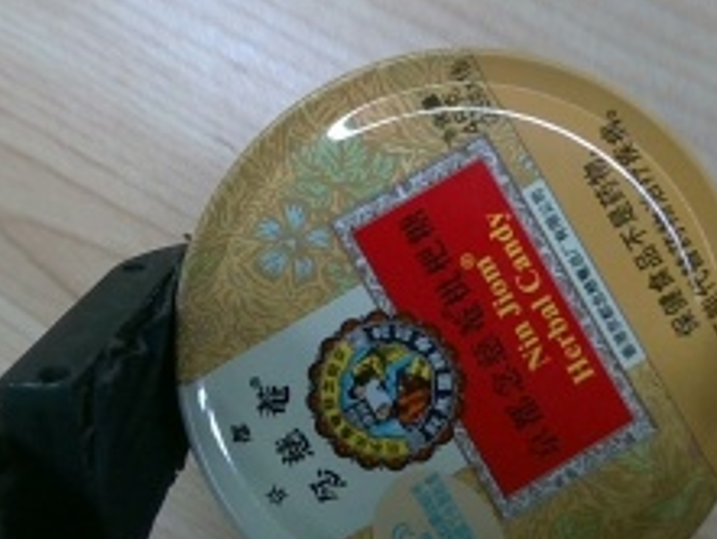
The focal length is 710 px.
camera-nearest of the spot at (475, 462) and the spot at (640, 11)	spot at (475, 462)
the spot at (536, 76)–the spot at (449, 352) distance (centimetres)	3.2
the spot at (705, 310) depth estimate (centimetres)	7.7
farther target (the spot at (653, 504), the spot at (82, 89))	spot at (82, 89)
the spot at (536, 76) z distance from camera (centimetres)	7.8
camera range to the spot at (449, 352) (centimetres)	7.8
